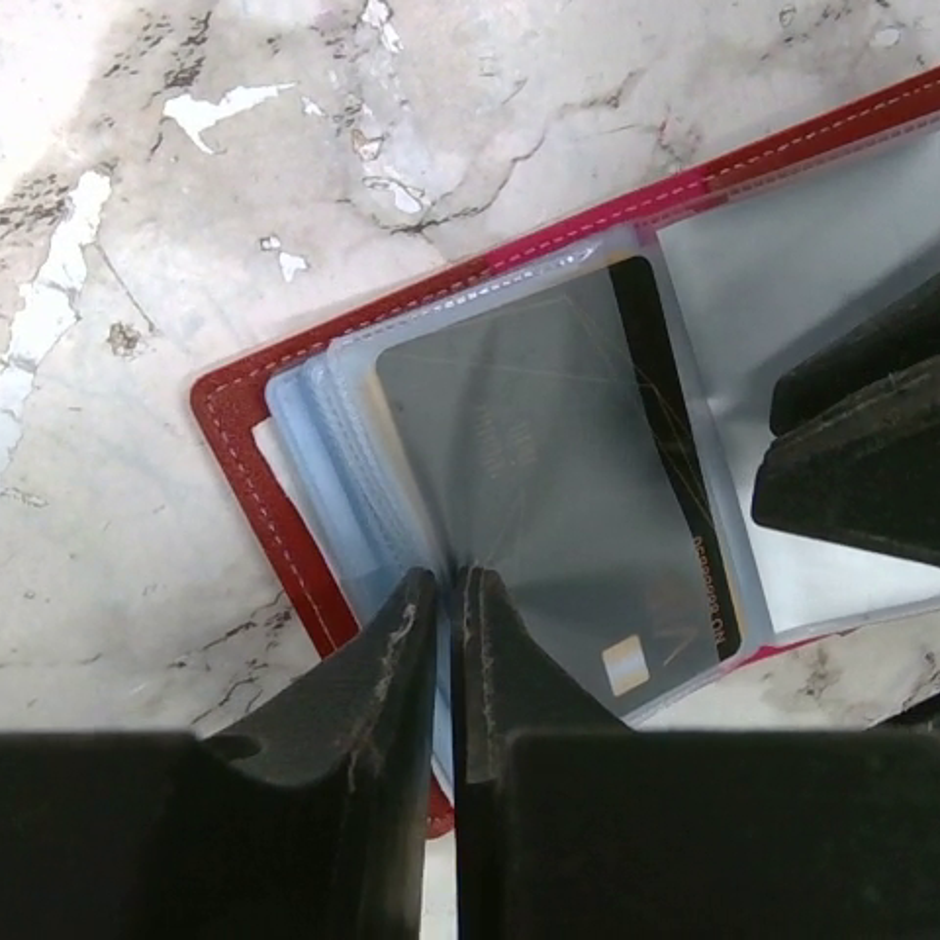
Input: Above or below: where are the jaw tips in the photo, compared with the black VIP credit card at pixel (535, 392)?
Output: below
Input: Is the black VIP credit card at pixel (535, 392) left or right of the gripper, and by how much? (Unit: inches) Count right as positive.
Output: +0.6
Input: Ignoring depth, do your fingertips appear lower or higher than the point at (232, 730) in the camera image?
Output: higher
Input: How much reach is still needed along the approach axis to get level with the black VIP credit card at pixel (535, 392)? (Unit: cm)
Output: 2.5
